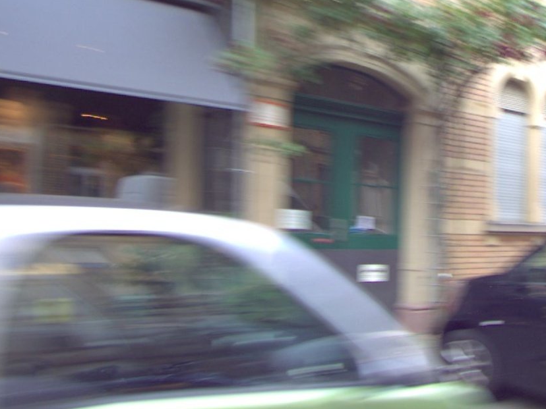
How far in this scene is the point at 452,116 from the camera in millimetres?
8574

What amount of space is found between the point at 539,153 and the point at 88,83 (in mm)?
7071

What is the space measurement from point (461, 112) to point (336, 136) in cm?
188

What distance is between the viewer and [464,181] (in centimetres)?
876

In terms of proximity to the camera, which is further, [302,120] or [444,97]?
[444,97]

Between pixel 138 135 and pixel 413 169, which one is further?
pixel 413 169

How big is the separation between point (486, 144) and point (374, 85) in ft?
5.81

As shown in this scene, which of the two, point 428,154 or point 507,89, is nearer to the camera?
point 428,154

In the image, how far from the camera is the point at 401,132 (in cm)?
830

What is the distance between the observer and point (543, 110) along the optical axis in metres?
9.93

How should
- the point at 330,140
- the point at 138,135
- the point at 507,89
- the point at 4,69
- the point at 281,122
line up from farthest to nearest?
the point at 507,89 > the point at 330,140 > the point at 281,122 > the point at 138,135 > the point at 4,69

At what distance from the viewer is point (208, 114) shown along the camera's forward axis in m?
6.57

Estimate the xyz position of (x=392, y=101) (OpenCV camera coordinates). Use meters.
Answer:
(1.61, -1.34, 8.73)

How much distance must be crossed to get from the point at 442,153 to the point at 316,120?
74.2 inches

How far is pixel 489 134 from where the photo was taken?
9030 millimetres

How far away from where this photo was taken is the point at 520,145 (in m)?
9.66

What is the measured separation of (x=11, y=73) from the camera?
4924 millimetres

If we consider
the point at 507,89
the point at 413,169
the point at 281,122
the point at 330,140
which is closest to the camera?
the point at 281,122

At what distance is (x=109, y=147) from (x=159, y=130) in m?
0.49

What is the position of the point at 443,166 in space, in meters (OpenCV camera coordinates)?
(2.19, -0.48, 8.21)

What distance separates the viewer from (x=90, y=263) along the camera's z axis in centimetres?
195

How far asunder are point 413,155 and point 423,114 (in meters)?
0.51

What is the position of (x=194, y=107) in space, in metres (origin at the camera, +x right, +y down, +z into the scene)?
(-0.74, -0.91, 6.65)
